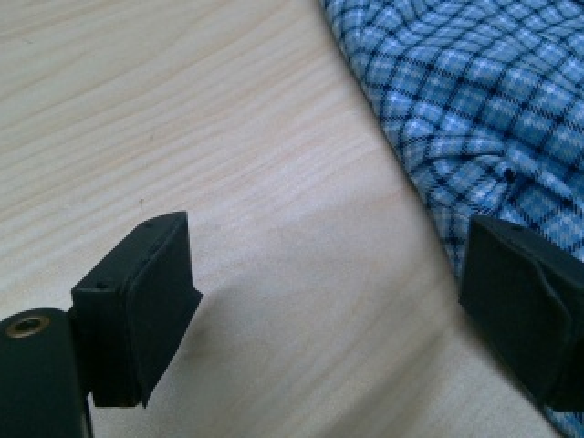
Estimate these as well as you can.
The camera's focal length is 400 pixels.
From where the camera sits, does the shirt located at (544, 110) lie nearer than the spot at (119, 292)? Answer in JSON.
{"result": false}

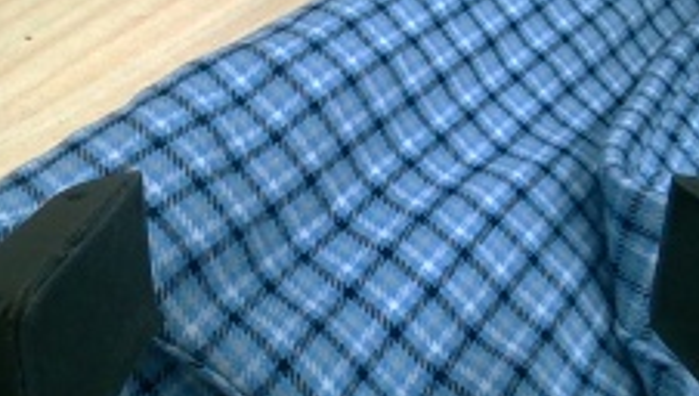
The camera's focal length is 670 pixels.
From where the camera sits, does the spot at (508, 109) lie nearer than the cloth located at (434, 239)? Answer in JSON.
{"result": false}

